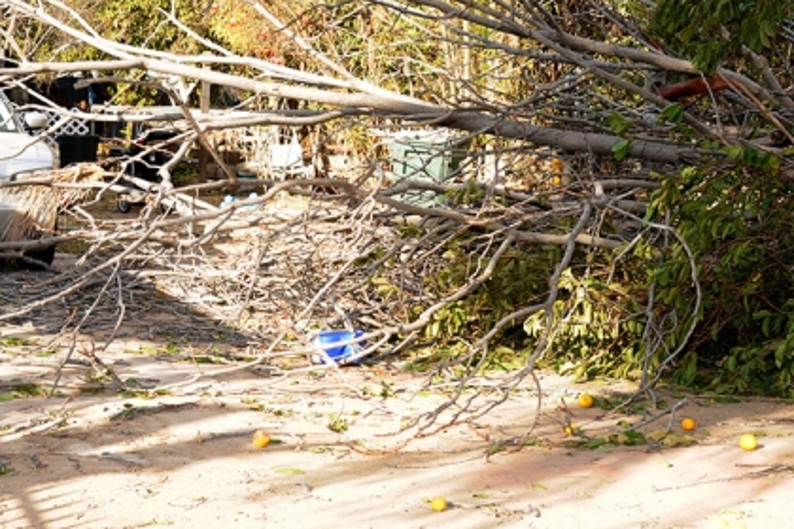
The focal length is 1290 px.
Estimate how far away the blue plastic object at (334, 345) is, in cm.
776.2
